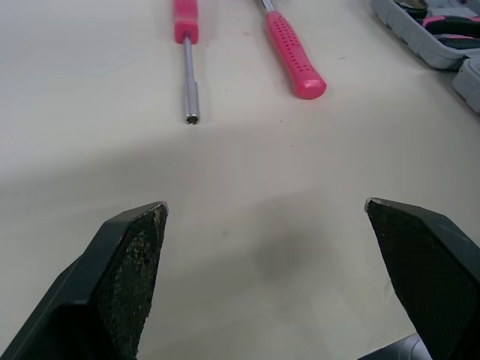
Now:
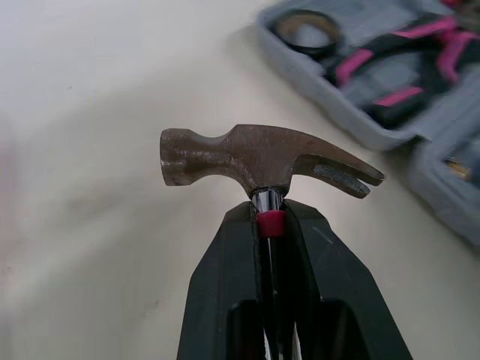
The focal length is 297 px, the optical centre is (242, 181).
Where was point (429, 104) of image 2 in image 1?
[478, 49]
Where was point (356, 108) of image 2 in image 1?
[430, 33]
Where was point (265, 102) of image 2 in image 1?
[369, 28]
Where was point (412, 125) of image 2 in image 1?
[464, 51]
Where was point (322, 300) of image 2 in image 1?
on the gripper
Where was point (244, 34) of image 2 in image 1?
out of view
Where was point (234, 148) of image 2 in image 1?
out of view
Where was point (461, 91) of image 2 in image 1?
out of view
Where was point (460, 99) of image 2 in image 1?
out of view
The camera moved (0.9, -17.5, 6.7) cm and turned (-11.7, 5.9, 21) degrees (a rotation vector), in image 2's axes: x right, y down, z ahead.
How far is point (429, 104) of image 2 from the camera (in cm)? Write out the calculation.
Match in image 1: (478, 49)
Lens distortion: small
Without the rotation = (478, 49) rotated by (11.7, -5.9, -21) degrees = (385, -99)
Shift in y = -99 - 104 = -203 px
Pixels from centre = -99 - 181 = -280 px
Depth = (focal length × move down - pixels from centre × move ahead) / shift = (297 × (-17.5) - (-280) × 6.7) / (-203) = (-5197.5 - (-1876)) / (-203) = -3321.5 / (-203) = 16.4 cm
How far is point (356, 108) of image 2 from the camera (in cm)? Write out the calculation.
Match in image 1: (430, 33)
Lens distortion: small
Without the rotation = (430, 33) rotated by (11.7, -5.9, -21) degrees = (334, -103)
Shift in y = -103 - 108 = -211 px
Pixels from centre = -103 - 181 = -284 px
Depth = (focal length × move down - pixels from centre × move ahead) / shift = (297 × (-17.5) - (-284) × 6.7) / (-211) = (-5197.5 - (-1902.8)) / (-211) = -3294.7 / (-211) = 15.6 cm
